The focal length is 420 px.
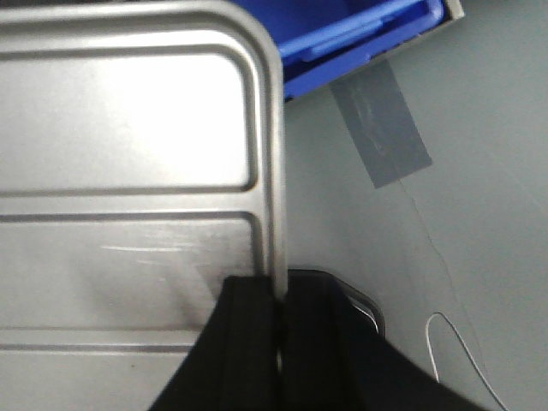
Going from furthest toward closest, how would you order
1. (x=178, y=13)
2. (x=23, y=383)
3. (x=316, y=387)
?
(x=23, y=383) → (x=178, y=13) → (x=316, y=387)

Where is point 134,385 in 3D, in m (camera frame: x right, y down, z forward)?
(-0.043, 0.060, 0.131)

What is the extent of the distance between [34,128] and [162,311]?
6.2cm

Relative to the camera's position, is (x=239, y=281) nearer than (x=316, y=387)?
No

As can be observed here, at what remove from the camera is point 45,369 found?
0.13 meters

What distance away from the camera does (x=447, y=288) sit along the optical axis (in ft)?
3.30

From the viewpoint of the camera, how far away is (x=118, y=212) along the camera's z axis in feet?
0.37

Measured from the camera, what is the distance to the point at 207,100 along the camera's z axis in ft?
0.38

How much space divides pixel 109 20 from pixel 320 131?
85.4cm

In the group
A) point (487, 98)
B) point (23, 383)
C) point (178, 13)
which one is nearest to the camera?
point (178, 13)

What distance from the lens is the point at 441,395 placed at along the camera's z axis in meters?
0.06

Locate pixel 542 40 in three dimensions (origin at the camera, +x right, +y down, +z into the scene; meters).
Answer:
(0.557, -0.314, 0.881)

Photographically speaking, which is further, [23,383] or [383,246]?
[383,246]

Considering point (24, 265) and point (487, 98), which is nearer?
point (24, 265)

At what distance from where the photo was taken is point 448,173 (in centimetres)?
91.5

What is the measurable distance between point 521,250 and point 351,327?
1042 mm

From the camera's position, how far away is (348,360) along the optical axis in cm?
7.4

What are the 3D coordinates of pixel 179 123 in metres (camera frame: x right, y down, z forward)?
(-0.026, -0.019, 0.117)

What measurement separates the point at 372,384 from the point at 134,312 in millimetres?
78

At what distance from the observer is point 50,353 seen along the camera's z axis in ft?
0.42

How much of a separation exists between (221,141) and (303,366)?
64 mm

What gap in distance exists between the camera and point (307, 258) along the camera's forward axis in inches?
41.33
